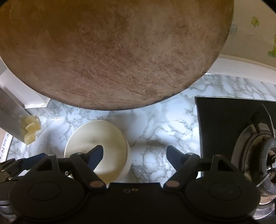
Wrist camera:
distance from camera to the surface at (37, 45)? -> Roughly 5.0 in.
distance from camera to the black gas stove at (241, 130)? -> Roughly 7.7 in.
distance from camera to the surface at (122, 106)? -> Roughly 10.6 in.
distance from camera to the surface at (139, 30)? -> Roughly 4.9 in.
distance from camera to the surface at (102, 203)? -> Roughly 1.7 in.
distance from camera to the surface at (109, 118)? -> Roughly 11.0 in.
